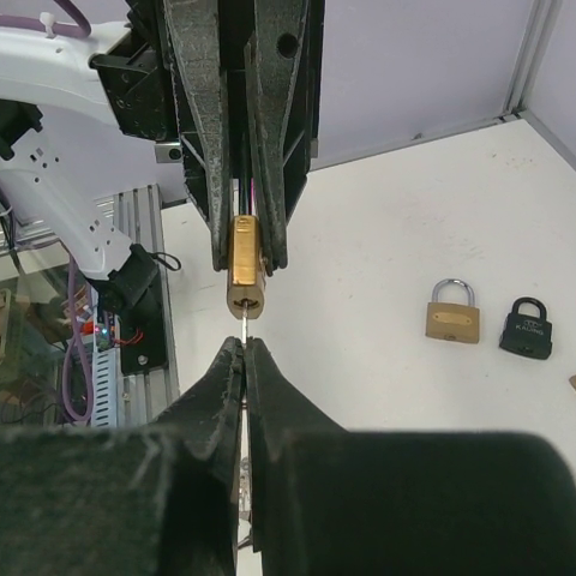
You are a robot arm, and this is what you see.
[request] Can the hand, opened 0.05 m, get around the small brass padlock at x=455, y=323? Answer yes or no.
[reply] no
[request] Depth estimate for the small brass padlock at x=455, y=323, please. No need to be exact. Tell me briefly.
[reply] I'd say 0.62 m.
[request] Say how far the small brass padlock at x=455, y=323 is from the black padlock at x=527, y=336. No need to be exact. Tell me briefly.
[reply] My estimate is 0.09 m.
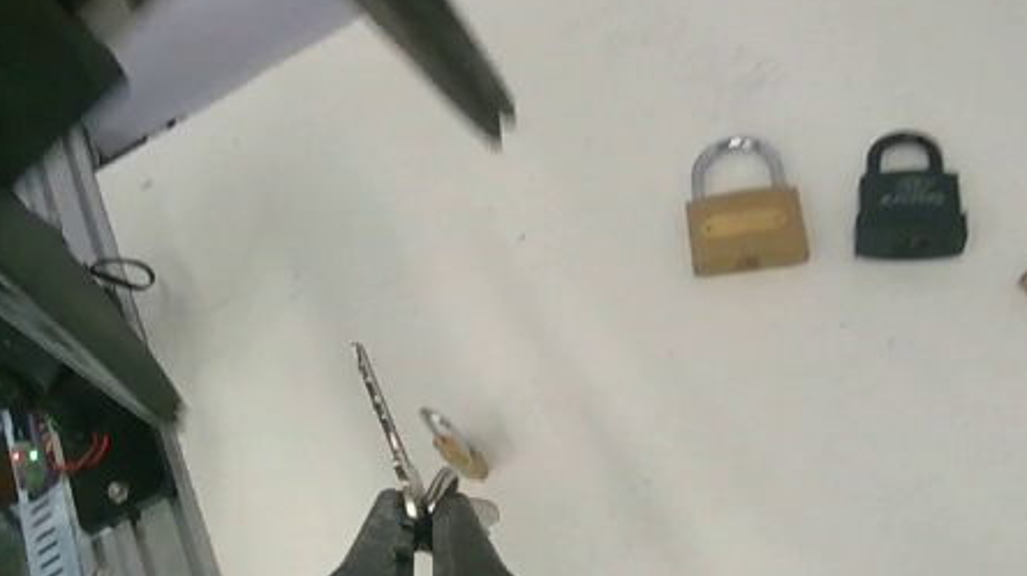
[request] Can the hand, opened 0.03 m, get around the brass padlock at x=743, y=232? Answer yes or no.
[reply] no
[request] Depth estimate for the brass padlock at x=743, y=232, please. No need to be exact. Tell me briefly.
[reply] I'd say 0.54 m.
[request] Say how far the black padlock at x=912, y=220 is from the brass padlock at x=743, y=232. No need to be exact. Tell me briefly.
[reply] My estimate is 0.09 m.
